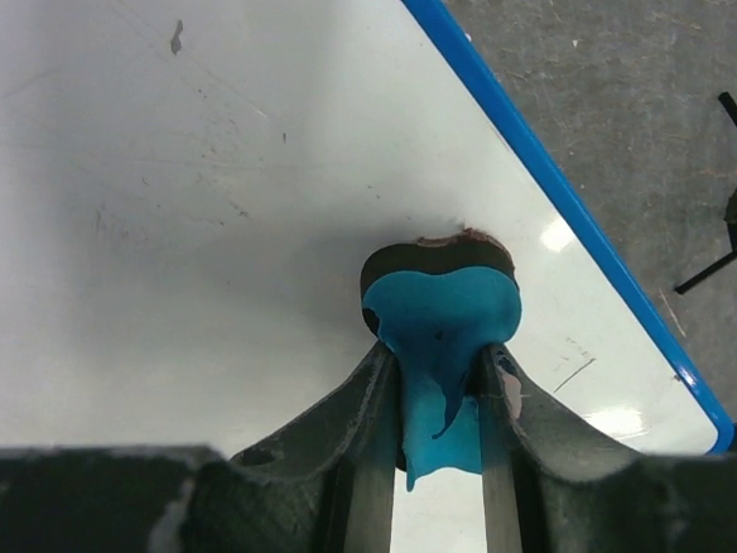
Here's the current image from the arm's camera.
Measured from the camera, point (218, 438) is 16.9 cm away.
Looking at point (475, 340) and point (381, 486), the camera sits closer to point (381, 486).
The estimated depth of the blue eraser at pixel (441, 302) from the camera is 12.5 cm.
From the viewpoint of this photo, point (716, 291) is 48.6 cm away.
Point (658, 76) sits 40.2 cm from the camera.
